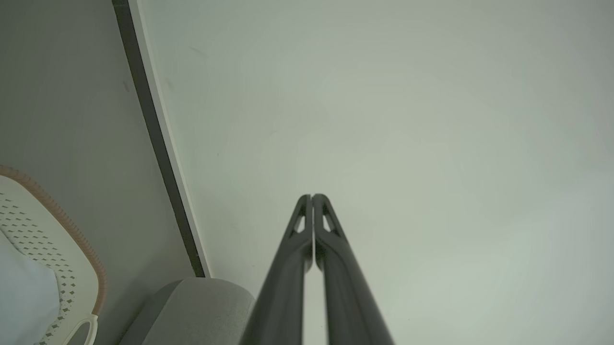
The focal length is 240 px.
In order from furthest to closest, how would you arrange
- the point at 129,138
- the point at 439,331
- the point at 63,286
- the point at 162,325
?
the point at 439,331
the point at 129,138
the point at 162,325
the point at 63,286

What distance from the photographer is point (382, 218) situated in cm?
80.1

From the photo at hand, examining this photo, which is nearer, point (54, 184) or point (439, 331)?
point (54, 184)

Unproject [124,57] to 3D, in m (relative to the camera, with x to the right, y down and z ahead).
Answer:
(-0.470, -0.324, 0.579)

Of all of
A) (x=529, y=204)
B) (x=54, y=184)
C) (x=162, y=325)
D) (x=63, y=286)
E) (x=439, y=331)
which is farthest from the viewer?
(x=439, y=331)

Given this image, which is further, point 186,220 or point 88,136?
point 186,220

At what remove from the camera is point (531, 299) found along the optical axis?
96.5 centimetres

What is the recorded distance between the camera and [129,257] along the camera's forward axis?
622 millimetres

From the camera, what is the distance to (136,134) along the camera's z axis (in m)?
0.635

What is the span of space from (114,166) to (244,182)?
1.108ft

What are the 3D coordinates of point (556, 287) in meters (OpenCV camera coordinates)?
(1.056, 0.446, 0.929)

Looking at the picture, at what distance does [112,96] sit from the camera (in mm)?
552

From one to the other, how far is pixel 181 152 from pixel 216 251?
0.412 m

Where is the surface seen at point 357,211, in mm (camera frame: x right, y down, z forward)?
(168, 95, 790)

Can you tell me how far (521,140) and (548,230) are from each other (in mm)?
404

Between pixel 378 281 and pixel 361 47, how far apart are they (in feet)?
2.771

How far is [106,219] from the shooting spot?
0.550 m

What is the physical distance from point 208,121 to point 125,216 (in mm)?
339

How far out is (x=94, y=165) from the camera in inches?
20.20

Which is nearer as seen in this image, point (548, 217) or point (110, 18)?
point (110, 18)

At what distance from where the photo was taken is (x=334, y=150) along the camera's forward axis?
0.692 meters

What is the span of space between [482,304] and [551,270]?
301mm

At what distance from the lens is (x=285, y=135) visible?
676 millimetres
